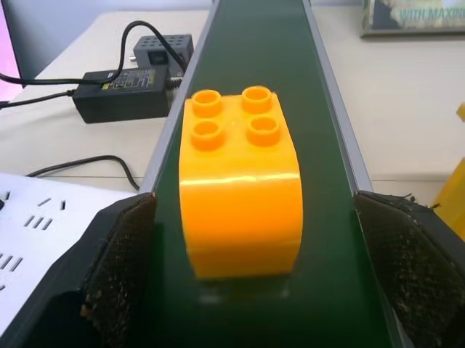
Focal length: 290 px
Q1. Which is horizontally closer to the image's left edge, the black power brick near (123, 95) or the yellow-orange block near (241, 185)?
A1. the black power brick

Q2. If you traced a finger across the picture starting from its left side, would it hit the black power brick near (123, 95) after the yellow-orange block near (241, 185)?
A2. no

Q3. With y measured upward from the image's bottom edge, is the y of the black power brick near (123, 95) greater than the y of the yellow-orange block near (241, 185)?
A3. yes

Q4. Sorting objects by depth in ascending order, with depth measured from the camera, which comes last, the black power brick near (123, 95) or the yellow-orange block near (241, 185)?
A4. the black power brick

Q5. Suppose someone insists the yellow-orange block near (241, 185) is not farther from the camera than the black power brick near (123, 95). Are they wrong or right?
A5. right

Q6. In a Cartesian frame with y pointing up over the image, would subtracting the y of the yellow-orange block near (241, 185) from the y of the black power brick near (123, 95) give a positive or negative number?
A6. positive

